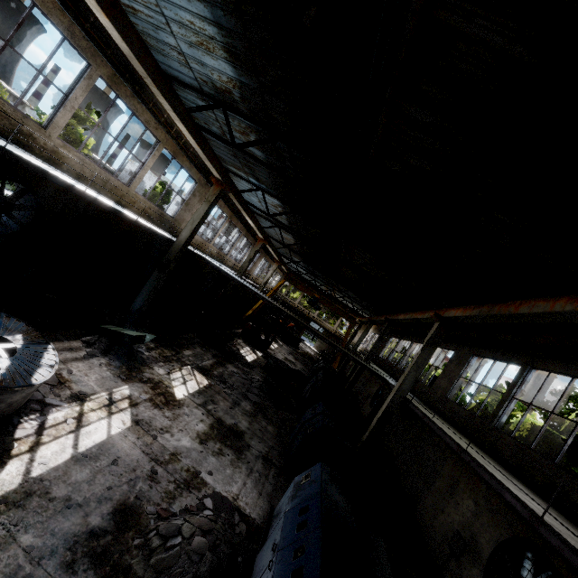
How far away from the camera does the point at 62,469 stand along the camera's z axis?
5160 mm

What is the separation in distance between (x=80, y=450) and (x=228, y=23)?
10.2 meters

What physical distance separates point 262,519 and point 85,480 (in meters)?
4.05

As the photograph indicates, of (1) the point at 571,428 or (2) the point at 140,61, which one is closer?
(2) the point at 140,61

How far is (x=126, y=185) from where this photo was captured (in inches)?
527

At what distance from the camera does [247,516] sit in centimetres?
674

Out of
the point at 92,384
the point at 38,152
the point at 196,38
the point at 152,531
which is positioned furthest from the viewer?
the point at 38,152

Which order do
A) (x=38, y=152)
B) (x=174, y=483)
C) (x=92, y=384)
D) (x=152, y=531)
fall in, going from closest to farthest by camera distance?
1. (x=152, y=531)
2. (x=174, y=483)
3. (x=92, y=384)
4. (x=38, y=152)

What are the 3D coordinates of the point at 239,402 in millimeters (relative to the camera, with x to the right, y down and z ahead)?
(-2074, 4777, 12180)

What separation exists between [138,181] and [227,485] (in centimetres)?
1318

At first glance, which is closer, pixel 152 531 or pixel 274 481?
pixel 152 531

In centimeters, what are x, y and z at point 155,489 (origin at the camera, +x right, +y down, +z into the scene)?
(-274, 411, 593)

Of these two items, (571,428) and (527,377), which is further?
(571,428)

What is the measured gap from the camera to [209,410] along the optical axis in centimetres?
1006

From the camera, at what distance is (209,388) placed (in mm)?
11602

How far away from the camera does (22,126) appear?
29.0ft

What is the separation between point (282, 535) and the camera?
528cm

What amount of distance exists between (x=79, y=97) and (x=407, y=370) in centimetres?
1601

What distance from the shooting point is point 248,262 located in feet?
79.5

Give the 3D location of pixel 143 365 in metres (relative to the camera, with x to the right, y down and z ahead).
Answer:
(-5.13, 2.68, 10.16)

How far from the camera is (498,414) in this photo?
10648 millimetres

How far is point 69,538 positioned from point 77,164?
11661mm

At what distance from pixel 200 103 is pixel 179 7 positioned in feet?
14.9
